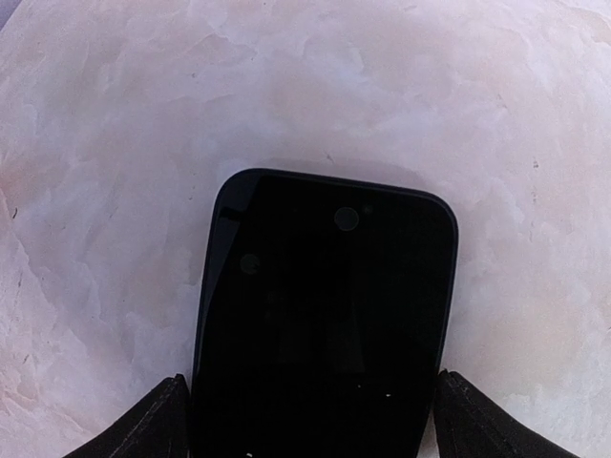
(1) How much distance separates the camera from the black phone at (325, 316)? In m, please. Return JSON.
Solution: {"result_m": 0.091}
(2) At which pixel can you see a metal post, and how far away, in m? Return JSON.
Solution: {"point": null, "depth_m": null}
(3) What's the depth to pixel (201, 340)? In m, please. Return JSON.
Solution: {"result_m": 0.092}
